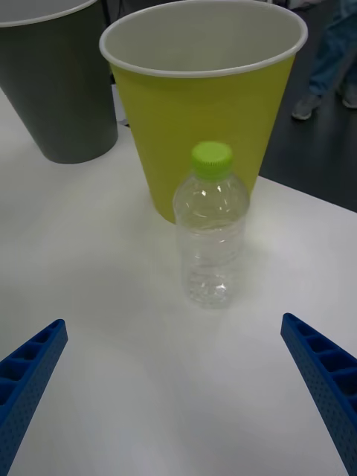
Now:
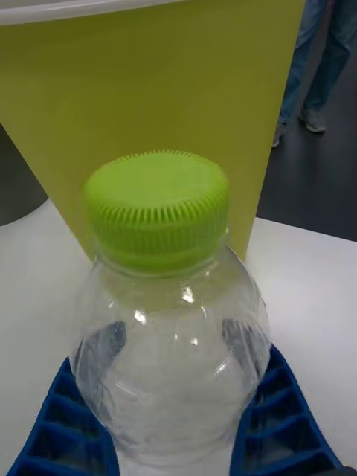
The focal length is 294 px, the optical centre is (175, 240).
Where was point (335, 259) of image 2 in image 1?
[310, 211]
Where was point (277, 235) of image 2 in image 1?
[275, 191]
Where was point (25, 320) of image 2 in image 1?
[105, 225]
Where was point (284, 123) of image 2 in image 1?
[320, 96]
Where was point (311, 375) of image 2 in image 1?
[276, 271]
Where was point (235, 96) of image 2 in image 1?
[249, 109]
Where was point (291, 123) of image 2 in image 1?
[327, 96]
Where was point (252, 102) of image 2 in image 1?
[258, 112]
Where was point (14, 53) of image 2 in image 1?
[156, 86]
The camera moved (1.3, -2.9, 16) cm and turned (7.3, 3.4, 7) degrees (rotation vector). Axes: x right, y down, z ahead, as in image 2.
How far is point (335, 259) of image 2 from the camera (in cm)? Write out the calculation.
In image 1: (310, 211)
Lens distortion: small
With the camera's turn undone = (310, 211) rotated by (-7.3, -3.4, -7) degrees = (286, 234)
Parallax in x = 286 - 335 = -49 px
Pixels from centre = 286 - 175 = 111 px
Depth = (focal length * move right - pixels from centre * move ahead) / parallax = (294 * 1.3 - 111 * 16) / (-49) = (382.2 - 1776) / (-49) = -1393.8 / (-49) = 28.4 cm
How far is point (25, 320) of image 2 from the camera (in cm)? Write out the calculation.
In image 1: (105, 225)
Lens distortion: small
With the camera's turn undone = (105, 225) rotated by (-7.3, -3.4, -7) degrees = (87, 272)
Parallax in x = 87 - 25 = 62 px
Pixels from centre = 87 - 175 = -88 px
Depth = (focal length * move right - pixels from centre * move ahead) / parallax = (294 * 1.3 - (-88) * 16) / 62 = (382.2 - (-1408)) / 62 = 1790.2 / 62 = 28.9 cm
